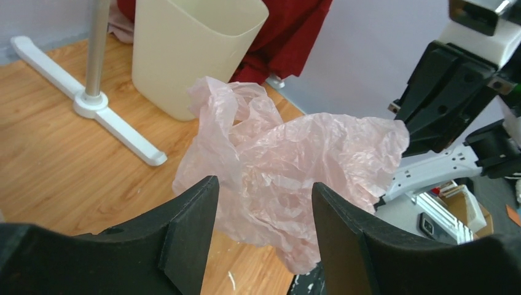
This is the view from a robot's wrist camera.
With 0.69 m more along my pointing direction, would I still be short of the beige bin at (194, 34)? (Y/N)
N
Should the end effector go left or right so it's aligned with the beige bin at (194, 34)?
left
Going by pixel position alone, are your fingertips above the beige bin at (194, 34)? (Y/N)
N
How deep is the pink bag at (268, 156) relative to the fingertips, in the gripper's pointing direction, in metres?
0.043 m
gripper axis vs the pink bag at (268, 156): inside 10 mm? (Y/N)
N
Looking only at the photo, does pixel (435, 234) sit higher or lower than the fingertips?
lower
